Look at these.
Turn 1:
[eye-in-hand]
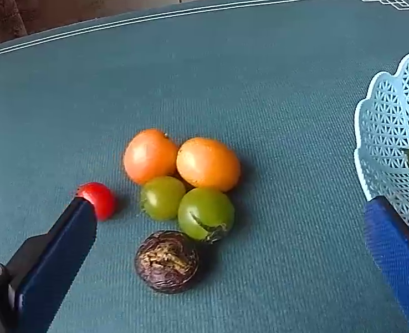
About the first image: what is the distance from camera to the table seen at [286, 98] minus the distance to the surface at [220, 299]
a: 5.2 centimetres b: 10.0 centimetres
b
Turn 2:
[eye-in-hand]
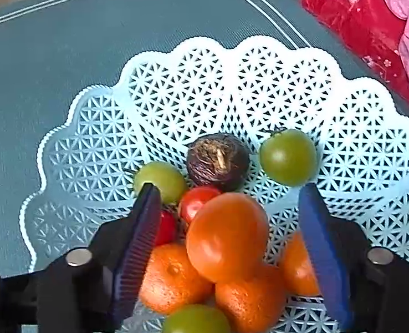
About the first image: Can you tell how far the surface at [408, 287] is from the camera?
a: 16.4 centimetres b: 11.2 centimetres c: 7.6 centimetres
c
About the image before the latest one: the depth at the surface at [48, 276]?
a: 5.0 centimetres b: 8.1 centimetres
b
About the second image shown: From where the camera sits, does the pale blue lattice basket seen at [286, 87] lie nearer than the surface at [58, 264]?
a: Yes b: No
b
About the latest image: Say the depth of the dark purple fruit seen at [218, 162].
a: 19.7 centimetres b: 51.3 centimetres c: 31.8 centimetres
a
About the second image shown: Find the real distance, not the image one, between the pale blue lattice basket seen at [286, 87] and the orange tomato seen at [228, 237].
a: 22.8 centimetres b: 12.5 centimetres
b
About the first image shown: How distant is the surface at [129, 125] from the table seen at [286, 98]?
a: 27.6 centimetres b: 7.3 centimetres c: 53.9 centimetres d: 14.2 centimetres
d
